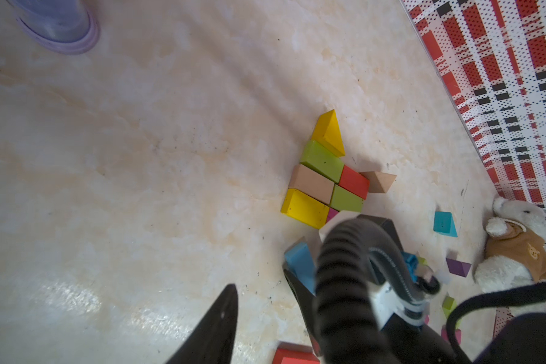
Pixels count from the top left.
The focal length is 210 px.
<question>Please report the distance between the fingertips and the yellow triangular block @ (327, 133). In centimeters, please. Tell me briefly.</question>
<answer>roughly 19.6 cm</answer>
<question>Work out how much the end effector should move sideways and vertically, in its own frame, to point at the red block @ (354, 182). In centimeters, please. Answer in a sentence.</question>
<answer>Move 10.4 cm to the right and 4.7 cm down.</answer>
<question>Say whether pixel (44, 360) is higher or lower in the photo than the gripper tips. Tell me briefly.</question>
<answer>In the photo, pixel (44, 360) appears lower than the gripper tips.</answer>
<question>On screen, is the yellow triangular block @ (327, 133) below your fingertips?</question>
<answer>No.</answer>
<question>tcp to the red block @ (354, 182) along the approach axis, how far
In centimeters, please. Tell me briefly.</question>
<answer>19.7 cm ahead.</answer>
